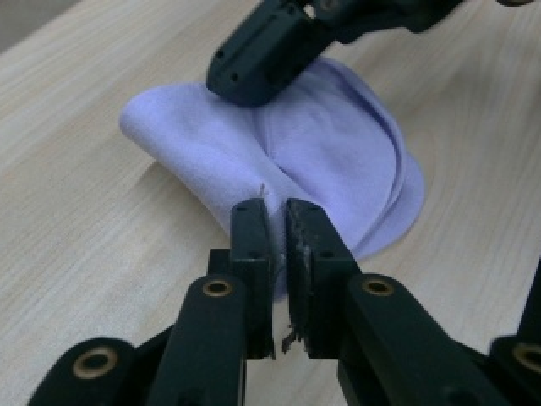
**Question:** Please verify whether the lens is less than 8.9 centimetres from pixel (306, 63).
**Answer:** No

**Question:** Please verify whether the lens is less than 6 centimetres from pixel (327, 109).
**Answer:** No

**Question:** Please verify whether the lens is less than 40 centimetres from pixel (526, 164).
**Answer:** Yes

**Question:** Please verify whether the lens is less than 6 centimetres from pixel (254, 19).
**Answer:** No

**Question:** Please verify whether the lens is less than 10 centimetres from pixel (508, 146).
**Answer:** No

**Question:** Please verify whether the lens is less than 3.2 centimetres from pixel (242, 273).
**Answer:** No

